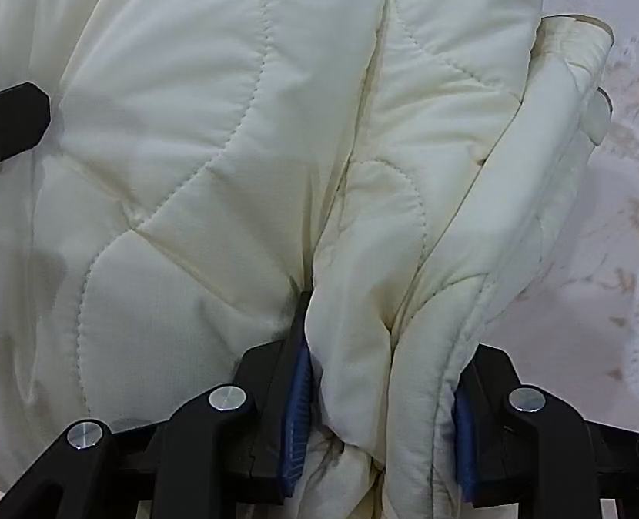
[request] Which is farther away in this picture, pixel 390,82 or pixel 614,100?
[reply] Pixel 614,100
[request] camera to pixel 245,273 distance pls
Give it in cm. No need to be exact.
[reply] 11 cm
[request] Could you tell me how far apart pixel 390,82 and pixel 44,274 really are, in cm? No need to be exact.
[reply] 10 cm
[request] Depth-wise, pixel 251,35 or pixel 405,505: which comes first?
[reply] Pixel 405,505
[request] how far pixel 438,247 from pixel 405,505
Give it in cm. No need to be exact.
[reply] 5 cm
[request] Quick one: depth of pixel 44,274, in cm? No need to be exact.
[reply] 10 cm
[request] How far is pixel 245,273 to pixel 614,100, in cm? No need to be exact.
[reply] 39 cm
[request] Estimate the camera's range to pixel 438,247. Give it in cm. No need to be exact.
[reply] 9 cm
